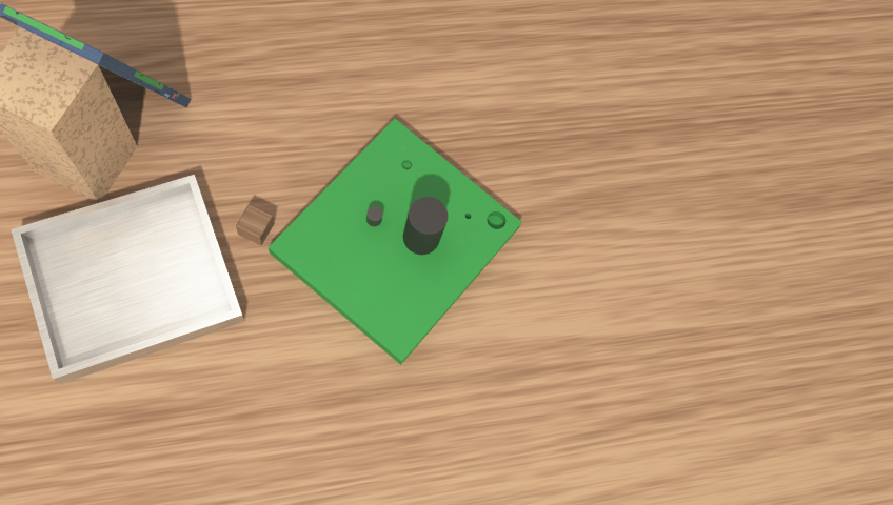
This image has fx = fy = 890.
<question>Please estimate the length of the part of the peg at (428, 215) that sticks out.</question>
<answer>Approx. 0.049 m</answer>
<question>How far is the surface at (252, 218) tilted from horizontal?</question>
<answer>Approx. 0 deg</answer>
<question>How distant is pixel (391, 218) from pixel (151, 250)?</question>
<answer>Approx. 0.181 m</answer>
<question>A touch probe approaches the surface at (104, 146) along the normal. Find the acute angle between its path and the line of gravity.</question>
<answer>Approx. 90 deg</answer>
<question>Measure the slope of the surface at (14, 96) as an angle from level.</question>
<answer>Approx. 0 deg</answer>
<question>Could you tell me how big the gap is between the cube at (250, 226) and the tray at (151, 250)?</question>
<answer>Approx. 0.016 m</answer>
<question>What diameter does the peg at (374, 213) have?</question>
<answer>Approx. 0.012 m</answer>
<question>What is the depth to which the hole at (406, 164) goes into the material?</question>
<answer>Approx. 0.004 m</answer>
